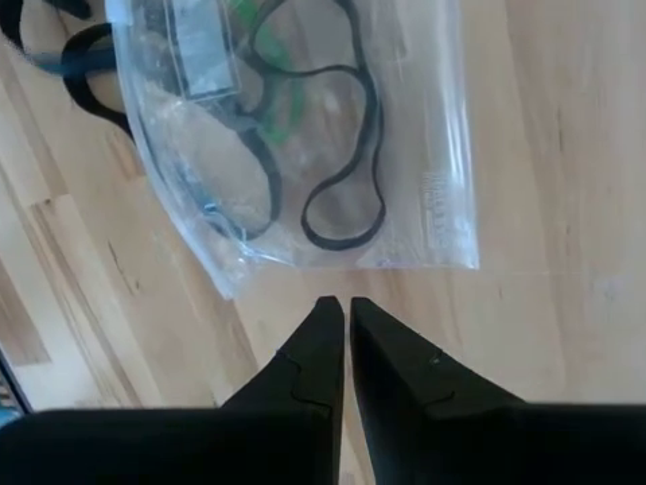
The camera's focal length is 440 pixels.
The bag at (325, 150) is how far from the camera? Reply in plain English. 22.9 centimeters or so.
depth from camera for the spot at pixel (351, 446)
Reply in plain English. Approximately 29.1 centimeters.
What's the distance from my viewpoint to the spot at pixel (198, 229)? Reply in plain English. Close to 26.3 centimeters.
